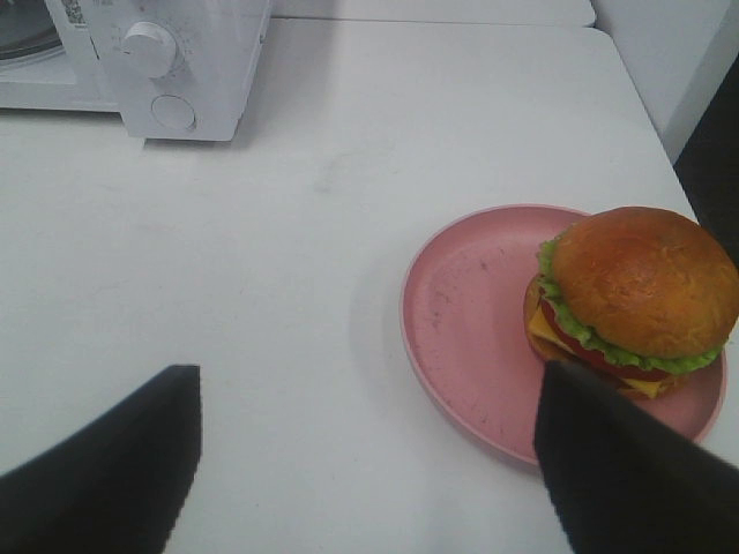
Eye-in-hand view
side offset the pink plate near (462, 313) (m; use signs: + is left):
-0.071
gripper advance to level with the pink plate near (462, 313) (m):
0.263
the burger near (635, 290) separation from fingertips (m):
0.234
